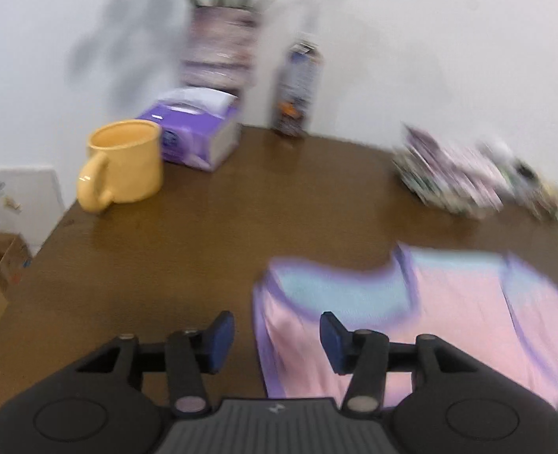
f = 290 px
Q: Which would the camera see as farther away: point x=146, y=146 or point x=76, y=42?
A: Point x=76, y=42.
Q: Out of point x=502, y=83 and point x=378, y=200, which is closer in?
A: Point x=378, y=200.
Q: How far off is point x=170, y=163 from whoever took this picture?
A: Approx. 16.0 inches.
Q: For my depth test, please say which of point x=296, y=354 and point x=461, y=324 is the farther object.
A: Point x=461, y=324.
